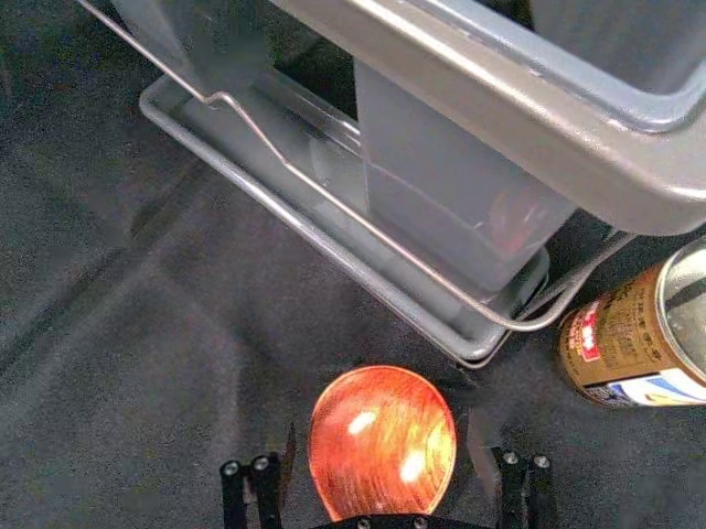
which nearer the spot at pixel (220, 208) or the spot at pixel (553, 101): The spot at pixel (553, 101).
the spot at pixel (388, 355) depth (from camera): 209 millimetres.
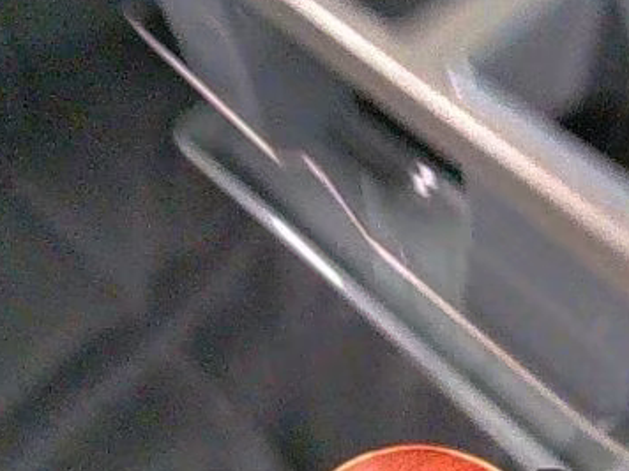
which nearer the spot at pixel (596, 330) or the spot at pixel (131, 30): The spot at pixel (596, 330).
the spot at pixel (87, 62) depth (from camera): 380 millimetres.
